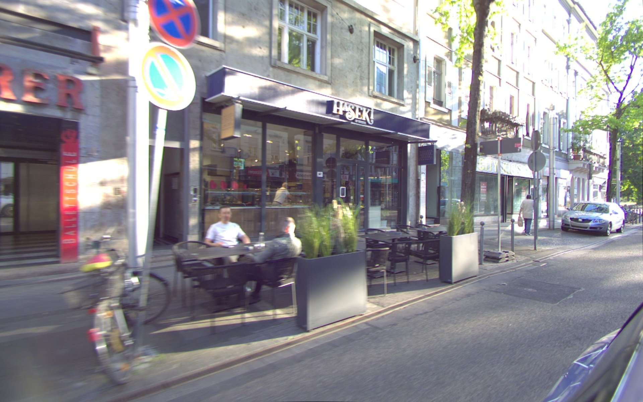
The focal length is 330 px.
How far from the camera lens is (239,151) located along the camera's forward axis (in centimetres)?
1518

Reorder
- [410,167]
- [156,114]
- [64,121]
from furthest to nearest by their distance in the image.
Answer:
1. [410,167]
2. [156,114]
3. [64,121]

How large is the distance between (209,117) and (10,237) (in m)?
7.18

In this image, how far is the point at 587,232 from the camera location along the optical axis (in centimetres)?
1505

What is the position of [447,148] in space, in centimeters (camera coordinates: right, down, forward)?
(588, -213, 1505)

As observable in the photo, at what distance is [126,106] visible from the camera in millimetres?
7130

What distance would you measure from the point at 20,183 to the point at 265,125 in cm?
798

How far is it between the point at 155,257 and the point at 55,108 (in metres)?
3.34

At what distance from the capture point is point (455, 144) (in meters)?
15.5

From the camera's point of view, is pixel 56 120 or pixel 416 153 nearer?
pixel 56 120

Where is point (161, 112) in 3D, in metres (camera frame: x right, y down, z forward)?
(-3.57, -1.86, 7.63)

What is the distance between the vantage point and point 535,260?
27.0 ft

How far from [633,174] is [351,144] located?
75719 mm

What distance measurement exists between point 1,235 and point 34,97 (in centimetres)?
645

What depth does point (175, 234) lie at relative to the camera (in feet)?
29.6

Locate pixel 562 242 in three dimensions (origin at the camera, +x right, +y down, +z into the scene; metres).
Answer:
(8.72, 1.54, 11.82)

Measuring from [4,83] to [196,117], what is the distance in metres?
3.38

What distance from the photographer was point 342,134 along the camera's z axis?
11426mm

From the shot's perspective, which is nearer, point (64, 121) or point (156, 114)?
point (64, 121)

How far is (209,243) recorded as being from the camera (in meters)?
5.15

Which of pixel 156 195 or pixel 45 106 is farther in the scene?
pixel 156 195

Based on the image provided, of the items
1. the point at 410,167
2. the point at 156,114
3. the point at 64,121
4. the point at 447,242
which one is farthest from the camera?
the point at 410,167

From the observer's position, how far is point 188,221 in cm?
797
